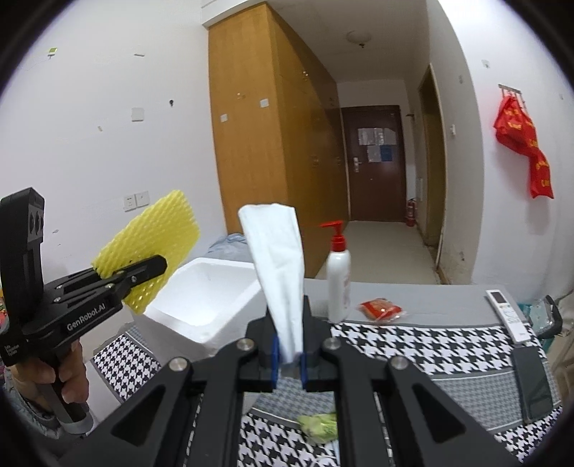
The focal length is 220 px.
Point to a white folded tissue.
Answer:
(276, 258)

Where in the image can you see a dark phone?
(535, 388)

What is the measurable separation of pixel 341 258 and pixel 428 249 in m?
2.58

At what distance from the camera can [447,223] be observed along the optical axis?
62.73 inches

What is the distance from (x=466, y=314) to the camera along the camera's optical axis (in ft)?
1.11

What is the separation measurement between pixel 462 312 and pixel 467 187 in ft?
4.06

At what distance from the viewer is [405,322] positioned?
378 millimetres

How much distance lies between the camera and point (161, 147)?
1.13 metres

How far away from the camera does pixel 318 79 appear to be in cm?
208.9

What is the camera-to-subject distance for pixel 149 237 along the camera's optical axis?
17.0cm

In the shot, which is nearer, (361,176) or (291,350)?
(291,350)

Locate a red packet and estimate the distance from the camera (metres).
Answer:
(382, 309), 0.396 metres

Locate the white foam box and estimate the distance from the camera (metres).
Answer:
(201,298), 0.380 metres

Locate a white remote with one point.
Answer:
(508,314)

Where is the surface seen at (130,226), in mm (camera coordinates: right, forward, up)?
(-138, 157, 16)

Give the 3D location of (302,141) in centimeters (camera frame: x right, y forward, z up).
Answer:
(13.2, 170.9, 86.5)

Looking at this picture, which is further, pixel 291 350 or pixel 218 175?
pixel 218 175

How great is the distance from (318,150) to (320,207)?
0.59 m

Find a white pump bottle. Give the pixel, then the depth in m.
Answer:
(339, 273), 0.380 m

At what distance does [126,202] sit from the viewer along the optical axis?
97.2 cm

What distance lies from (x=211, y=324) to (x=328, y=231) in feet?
7.89

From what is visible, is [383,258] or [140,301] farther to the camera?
[383,258]

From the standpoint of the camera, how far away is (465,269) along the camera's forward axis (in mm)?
1145
